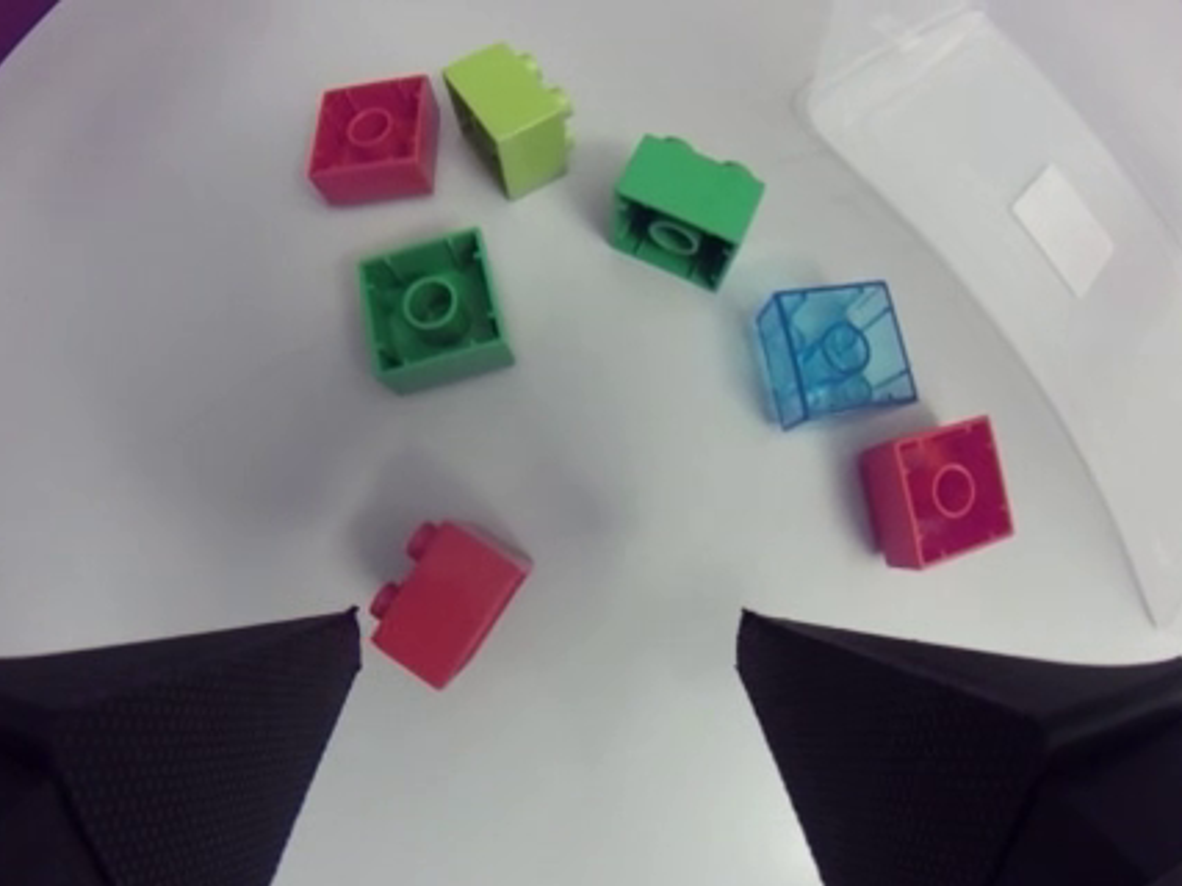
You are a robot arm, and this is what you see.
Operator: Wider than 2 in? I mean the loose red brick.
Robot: no
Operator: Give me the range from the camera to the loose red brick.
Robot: 5.0 in
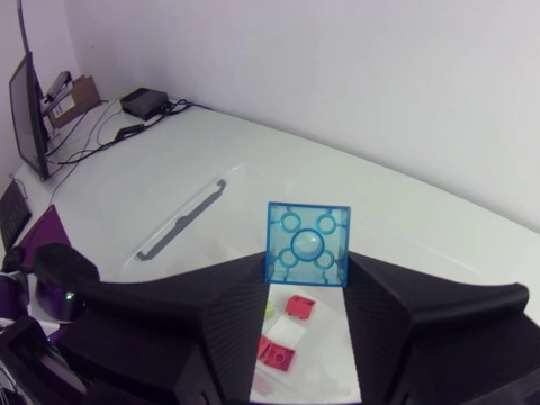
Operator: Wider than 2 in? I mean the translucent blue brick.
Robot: no
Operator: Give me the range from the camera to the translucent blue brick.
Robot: 3.7 in
